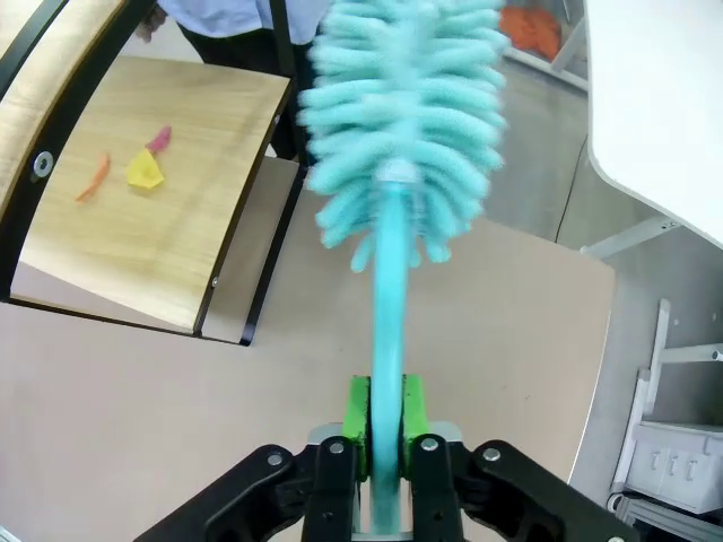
From the camera's point of view, which is nearer: the teal handle at pixel x=384, y=328 or the point at x=171, y=230?
Comparing the teal handle at pixel x=384, y=328 and the point at x=171, y=230, the smaller distance from the camera belongs to the teal handle at pixel x=384, y=328.
From the camera's point of view, which is nearer: the point at x=262, y=268 or the point at x=128, y=93?
Comparing the point at x=262, y=268 and the point at x=128, y=93, the smaller distance from the camera belongs to the point at x=128, y=93.
From the camera's point of view, which is nearer: the point at x=73, y=443 or the point at x=635, y=375?
Comparing the point at x=73, y=443 and the point at x=635, y=375, the smaller distance from the camera belongs to the point at x=73, y=443.
From the camera's point of view, which is nearer: the point at x=68, y=79 or the point at x=621, y=337?
Comparing the point at x=68, y=79 and the point at x=621, y=337, the smaller distance from the camera belongs to the point at x=68, y=79.
What is the true 3D distance from the point at x=621, y=337 to the teal handle at pixel x=384, y=328? [m] A rough figure will do.
As the crow flies, the point at x=621, y=337 to the teal handle at pixel x=384, y=328 is 1.58 m.
Straight-line distance, the point at x=73, y=443 to the point at x=171, y=230? [m] A rough figure will do.
The distance from the point at x=73, y=443 to the point at x=171, y=230 is 0.33 m.
If you stretched a string from the point at x=128, y=93 straight to the point at x=262, y=268, how long would it be? [m] A rough figure will do.
Measured in 3D, the distance from the point at x=128, y=93 to the point at x=262, y=268 is 0.22 m.
